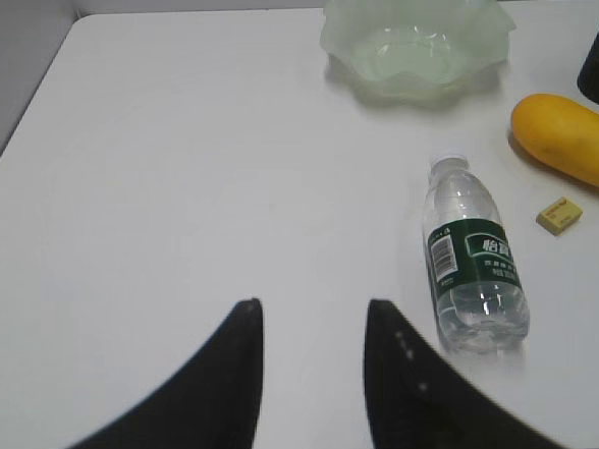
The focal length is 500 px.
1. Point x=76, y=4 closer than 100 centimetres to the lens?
Yep.
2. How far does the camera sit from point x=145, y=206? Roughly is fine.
46 centimetres.
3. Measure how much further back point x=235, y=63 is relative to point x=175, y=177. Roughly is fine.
12 centimetres.
